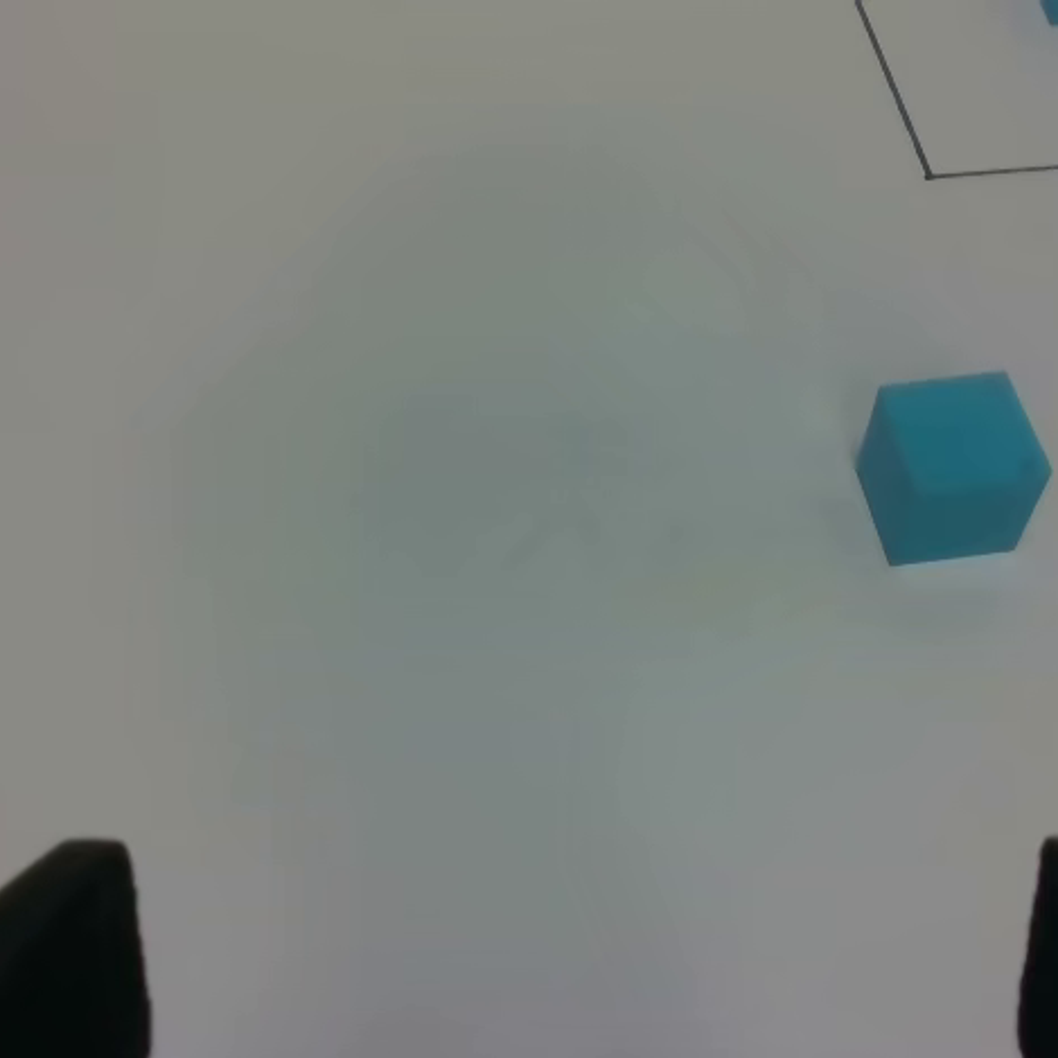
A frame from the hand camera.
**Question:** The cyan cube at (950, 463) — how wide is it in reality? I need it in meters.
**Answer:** around 0.058 meters

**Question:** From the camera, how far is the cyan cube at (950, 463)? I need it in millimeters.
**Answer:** around 390 millimeters

